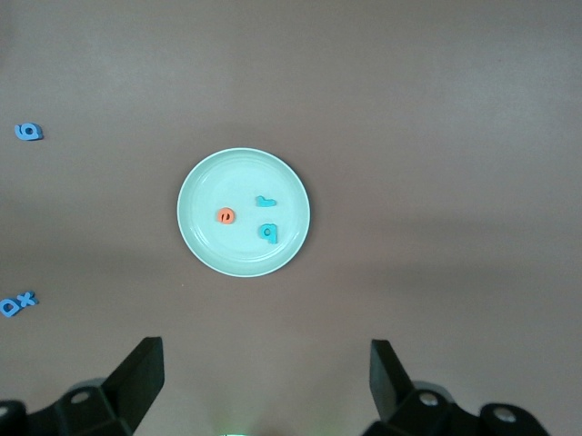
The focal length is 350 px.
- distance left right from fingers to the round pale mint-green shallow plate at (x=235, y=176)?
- Left: 2.9 in.
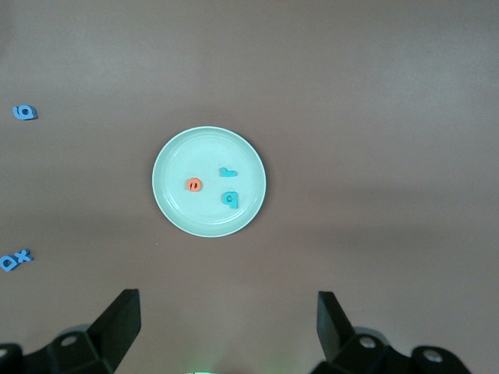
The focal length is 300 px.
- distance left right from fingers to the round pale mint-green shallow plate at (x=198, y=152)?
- Left: 3.1 in.
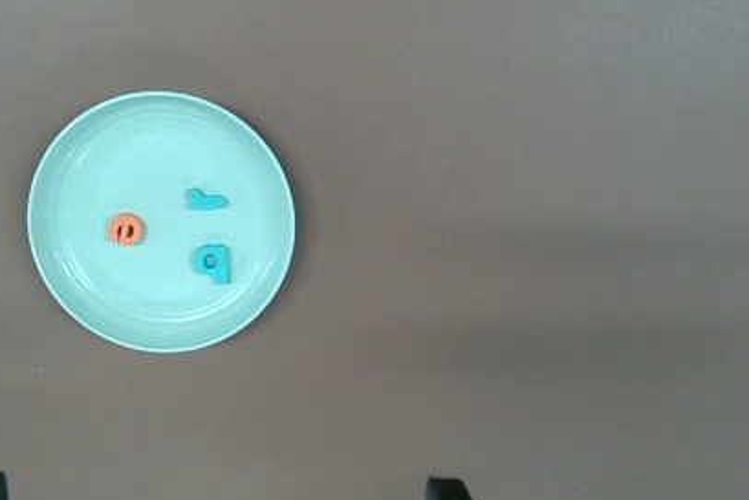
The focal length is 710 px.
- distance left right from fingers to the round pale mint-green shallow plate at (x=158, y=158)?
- Left: 2.7 in.
